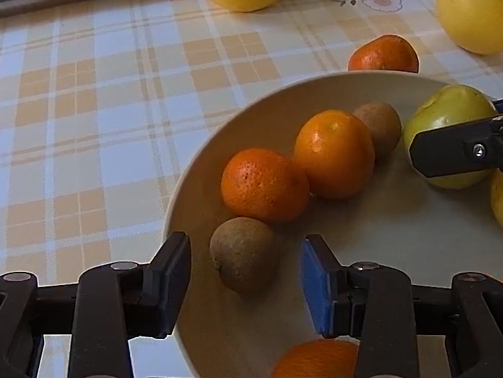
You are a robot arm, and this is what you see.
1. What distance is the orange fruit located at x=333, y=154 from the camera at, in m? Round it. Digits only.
0.19
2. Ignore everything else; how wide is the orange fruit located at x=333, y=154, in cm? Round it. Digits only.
3
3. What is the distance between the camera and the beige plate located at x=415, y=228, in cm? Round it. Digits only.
20
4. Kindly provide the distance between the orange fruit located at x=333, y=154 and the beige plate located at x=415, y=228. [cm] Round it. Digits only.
5
